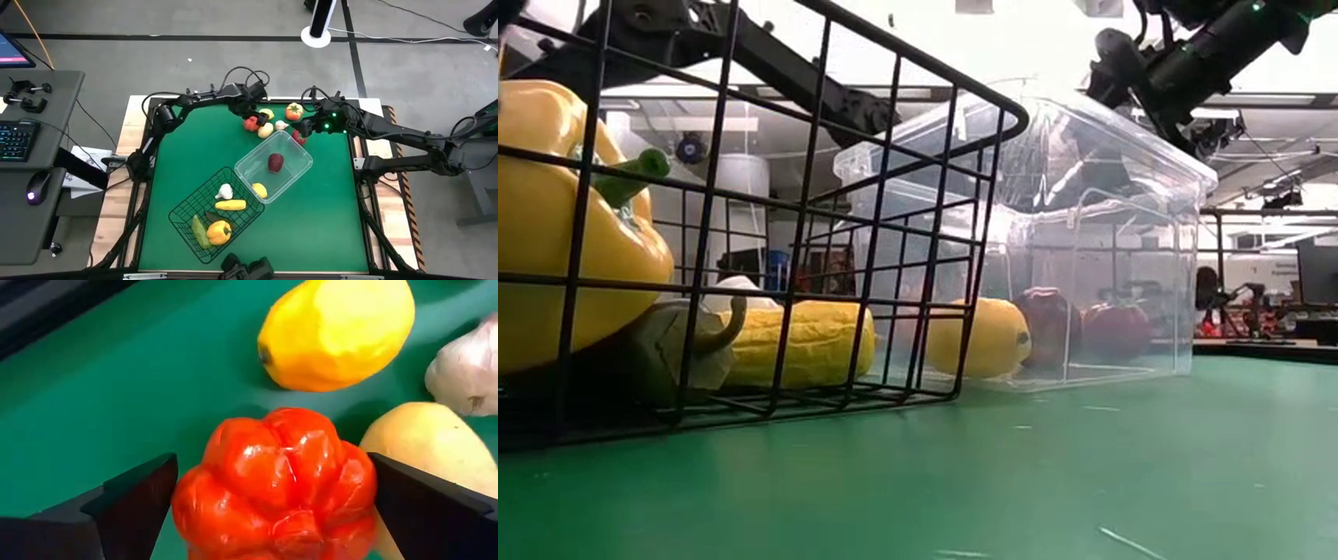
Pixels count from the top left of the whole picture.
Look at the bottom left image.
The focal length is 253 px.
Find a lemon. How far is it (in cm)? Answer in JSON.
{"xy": [338, 330], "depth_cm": 7.9}
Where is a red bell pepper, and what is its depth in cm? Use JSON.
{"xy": [273, 478], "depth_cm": 6.7}
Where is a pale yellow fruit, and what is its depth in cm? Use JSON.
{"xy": [424, 447], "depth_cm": 9.3}
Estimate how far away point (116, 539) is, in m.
0.066
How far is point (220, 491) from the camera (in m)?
0.068
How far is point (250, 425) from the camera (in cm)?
7.3
